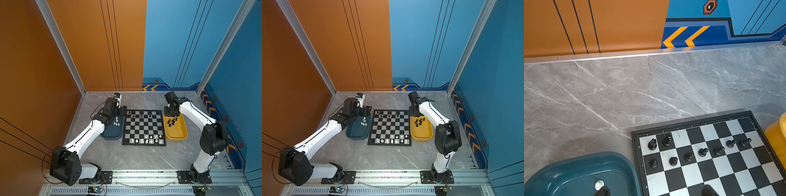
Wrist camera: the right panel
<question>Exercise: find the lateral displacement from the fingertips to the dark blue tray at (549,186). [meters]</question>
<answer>0.177 left</answer>
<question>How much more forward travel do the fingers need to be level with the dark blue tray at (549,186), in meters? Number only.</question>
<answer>0.104</answer>
